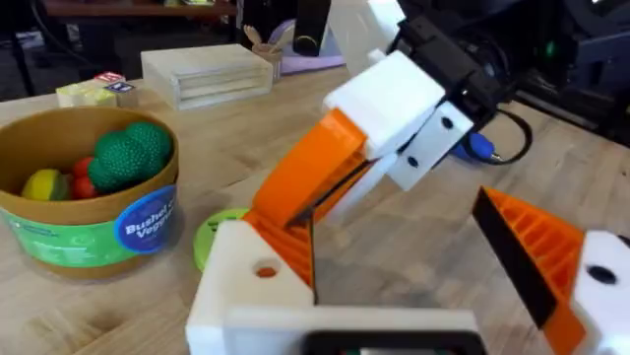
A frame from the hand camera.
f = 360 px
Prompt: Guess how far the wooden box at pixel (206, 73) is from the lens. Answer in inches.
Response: Estimated at 22.5 in.

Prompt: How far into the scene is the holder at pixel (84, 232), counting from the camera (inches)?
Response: 10.1 in.

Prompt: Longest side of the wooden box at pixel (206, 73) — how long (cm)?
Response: About 20.9 cm.

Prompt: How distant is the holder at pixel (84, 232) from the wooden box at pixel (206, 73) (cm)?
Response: Best guess: 37.8 cm.

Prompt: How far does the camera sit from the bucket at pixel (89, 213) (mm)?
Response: Around 247 mm.

